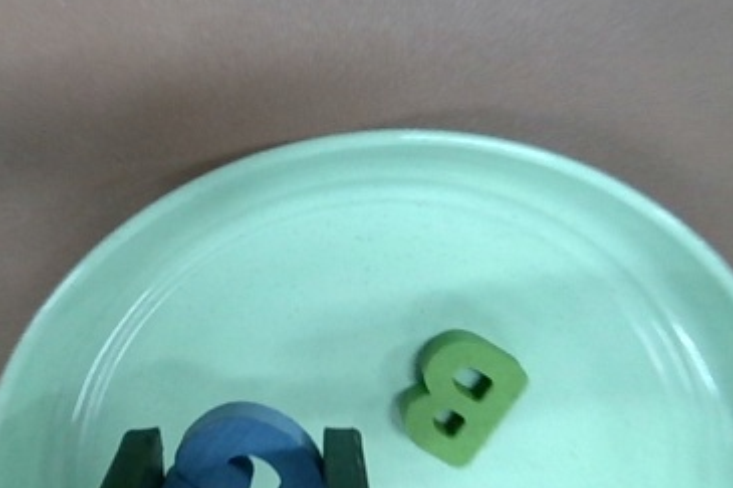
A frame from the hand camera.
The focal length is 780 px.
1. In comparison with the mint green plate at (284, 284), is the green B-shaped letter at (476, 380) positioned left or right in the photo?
right
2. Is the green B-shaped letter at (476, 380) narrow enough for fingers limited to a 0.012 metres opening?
no
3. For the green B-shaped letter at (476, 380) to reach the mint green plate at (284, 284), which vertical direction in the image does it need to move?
up
